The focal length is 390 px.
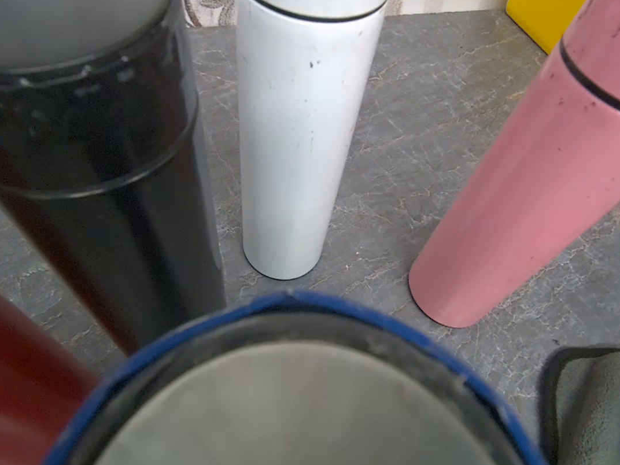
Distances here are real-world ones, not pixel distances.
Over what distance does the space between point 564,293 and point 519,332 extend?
0.061m

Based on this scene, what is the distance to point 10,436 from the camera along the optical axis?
0.144m

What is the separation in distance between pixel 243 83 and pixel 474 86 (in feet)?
1.246

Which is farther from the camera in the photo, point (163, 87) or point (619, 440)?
point (619, 440)

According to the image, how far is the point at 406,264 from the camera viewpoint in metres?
0.320

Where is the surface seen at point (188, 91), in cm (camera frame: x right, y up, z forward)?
(-3.2, 3.5, 10.1)

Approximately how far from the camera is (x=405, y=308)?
300 mm

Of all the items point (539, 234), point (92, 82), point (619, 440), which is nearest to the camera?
point (92, 82)

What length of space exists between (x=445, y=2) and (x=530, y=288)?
440 millimetres

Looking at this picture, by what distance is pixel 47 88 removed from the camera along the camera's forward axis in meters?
0.071

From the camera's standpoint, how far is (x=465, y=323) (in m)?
0.288

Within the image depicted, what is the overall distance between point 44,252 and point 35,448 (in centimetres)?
9.9

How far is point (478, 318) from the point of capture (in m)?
0.285

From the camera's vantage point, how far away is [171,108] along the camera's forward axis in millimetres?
95

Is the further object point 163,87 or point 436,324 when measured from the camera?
point 436,324

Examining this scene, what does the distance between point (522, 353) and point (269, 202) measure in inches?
8.67

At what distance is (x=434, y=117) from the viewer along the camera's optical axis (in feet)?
1.403

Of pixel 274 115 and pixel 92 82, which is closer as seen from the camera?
pixel 92 82

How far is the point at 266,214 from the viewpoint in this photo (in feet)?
0.777

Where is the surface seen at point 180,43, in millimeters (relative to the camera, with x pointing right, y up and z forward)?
(-31, 42, 92)

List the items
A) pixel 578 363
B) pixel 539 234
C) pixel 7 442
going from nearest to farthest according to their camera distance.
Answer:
pixel 7 442 < pixel 539 234 < pixel 578 363

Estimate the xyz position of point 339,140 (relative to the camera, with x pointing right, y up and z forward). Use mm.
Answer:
(15, 43, 195)

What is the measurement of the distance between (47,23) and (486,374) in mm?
304
